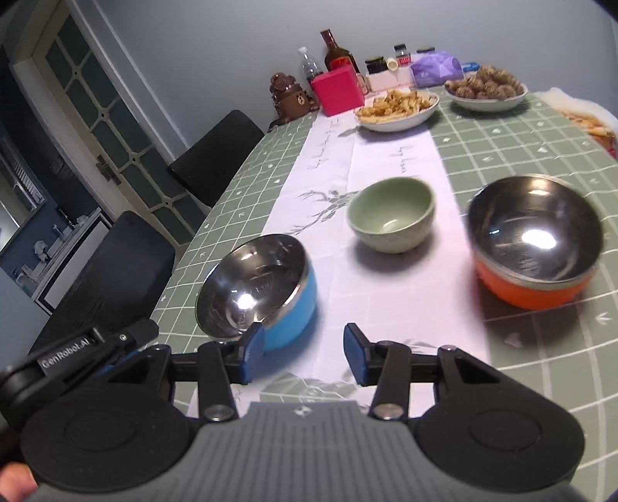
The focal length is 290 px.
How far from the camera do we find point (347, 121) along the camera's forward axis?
67.6 cm

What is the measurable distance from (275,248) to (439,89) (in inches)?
26.49

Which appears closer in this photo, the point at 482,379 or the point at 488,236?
the point at 482,379

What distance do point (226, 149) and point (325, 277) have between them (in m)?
0.637

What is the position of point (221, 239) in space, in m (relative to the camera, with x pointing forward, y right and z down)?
(0.511, -0.152, -0.038)

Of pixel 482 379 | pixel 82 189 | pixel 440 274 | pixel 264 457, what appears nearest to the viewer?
pixel 264 457

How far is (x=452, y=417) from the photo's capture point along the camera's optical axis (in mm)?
50

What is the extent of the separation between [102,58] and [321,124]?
1.129m

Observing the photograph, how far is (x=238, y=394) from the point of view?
268 millimetres

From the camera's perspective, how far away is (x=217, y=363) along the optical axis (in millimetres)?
79

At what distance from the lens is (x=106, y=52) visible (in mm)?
826

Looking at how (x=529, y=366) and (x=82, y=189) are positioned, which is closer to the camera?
(x=529, y=366)

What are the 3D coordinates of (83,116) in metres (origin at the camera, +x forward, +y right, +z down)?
(1.241, -1.388, -0.905)

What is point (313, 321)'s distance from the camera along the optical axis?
0.297 meters

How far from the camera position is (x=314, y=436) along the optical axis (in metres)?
0.049

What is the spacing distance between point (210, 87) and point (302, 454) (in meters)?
1.235

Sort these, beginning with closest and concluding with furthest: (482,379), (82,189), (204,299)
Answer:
(482,379) < (204,299) < (82,189)

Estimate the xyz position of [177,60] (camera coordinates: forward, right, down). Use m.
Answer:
(0.884, -0.519, -0.815)

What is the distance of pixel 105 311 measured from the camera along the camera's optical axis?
47.8cm

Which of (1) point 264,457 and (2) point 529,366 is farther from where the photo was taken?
(2) point 529,366

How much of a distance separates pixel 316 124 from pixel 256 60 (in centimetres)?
41.4

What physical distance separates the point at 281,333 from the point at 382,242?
129mm

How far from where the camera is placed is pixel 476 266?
0.204 m
